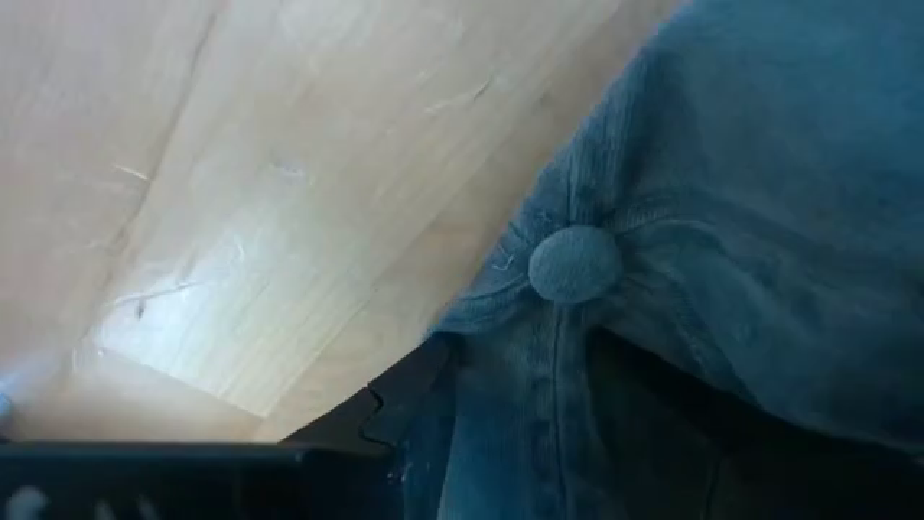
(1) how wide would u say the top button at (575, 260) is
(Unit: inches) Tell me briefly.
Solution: I'd estimate 0.7 in.
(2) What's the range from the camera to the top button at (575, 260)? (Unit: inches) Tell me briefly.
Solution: Depth: 3.5 in.
